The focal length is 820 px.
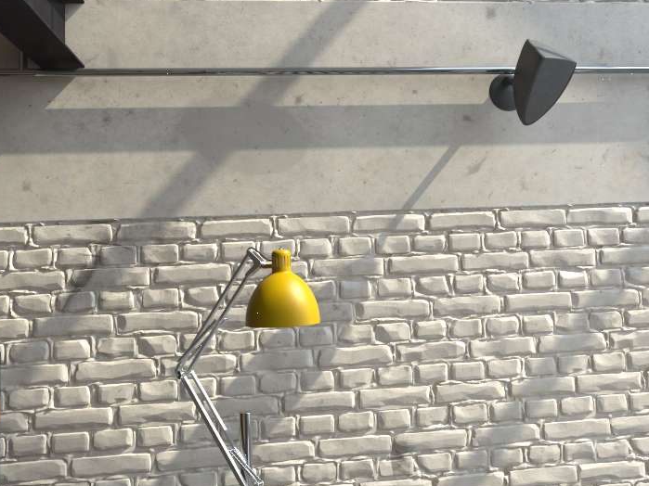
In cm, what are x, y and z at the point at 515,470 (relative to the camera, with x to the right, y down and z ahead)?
(69, 82, 301)

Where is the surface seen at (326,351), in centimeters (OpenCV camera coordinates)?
(1, 38, 294)

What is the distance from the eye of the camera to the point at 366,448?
9.69ft

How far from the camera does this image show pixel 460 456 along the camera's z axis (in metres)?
2.99

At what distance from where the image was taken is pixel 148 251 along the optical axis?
289 cm

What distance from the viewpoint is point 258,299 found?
2192 mm

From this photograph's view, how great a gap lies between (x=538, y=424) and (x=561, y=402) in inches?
4.6

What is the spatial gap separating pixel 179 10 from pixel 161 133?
445 millimetres

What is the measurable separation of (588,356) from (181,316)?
1482mm

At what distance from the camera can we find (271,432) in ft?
9.59

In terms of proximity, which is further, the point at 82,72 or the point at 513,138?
the point at 513,138

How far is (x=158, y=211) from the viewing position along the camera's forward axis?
2.89m

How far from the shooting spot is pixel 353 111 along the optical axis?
2.96 m

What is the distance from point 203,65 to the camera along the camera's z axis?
2907 millimetres

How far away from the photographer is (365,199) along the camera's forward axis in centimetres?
296

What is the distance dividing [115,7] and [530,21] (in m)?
1.53

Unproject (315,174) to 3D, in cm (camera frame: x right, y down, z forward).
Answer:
(-3, -24, 294)

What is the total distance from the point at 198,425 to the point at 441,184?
1195 mm

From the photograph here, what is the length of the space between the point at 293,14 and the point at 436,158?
0.74 metres
